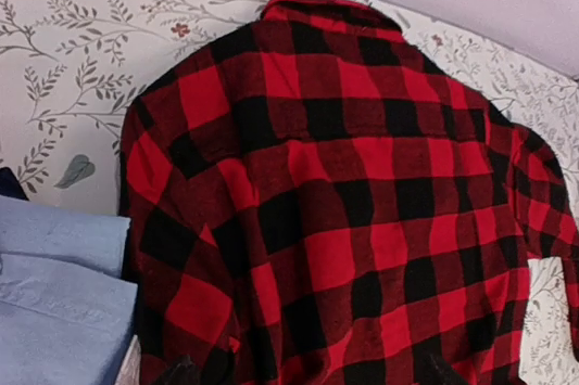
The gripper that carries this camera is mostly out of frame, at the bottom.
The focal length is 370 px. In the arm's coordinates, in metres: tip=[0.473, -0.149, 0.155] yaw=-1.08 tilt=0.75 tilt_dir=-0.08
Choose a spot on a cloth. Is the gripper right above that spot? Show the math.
Cloth: pixel (49, 311)
Going straight down, the gripper lands at: (208, 304)
Offset right in the picture ≈ -0.087 m
Offset up in the picture ≈ 0.003 m
Picture right, in the arm's axes = (cos(yaw), sin(yaw)) = (cos(-1.08), sin(-1.08)) = (0.471, -0.882)
Picture up, in the arm's axes = (-sin(yaw), cos(yaw)) = (0.882, 0.471)
Move = offset right × picture right + offset up × picture up = -0.087 × (0.471, -0.882) + 0.003 × (0.882, 0.471) = (-0.038, 0.078) m
Target = tip + move = (0.473, -0.149) + (-0.038, 0.078) = (0.435, -0.071) m
Length of the move = √((-0.038)² + 0.078²) = 0.087 m
Lined up (within 0.02 m)? 0.087 ≥ 0.02, so no
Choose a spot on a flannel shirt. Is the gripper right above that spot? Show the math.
Flannel shirt: pixel (339, 210)
Going straight down, the gripper lands at: (208, 304)
Offset right in the picture ≈ 0.100 m
Offset up in the picture ≈ 0.064 m
Picture right, in the arm's axes = (cos(yaw), sin(yaw)) = (cos(-1.08), sin(-1.08)) = (0.471, -0.882)
Picture up, in the arm's axes = (-sin(yaw), cos(yaw)) = (0.882, 0.471)
Move = offset right × picture right + offset up × picture up = 0.100 × (0.471, -0.882) + 0.064 × (0.882, 0.471) = (0.104, -0.058) m
Target = tip + move = (0.473, -0.149) + (0.104, -0.058) = (0.577, -0.207) m
Length of the move = √(0.104² + (-0.058)²) = 0.119 m
Lined up (within 0.02 m)? 0.119 ≥ 0.02, so no
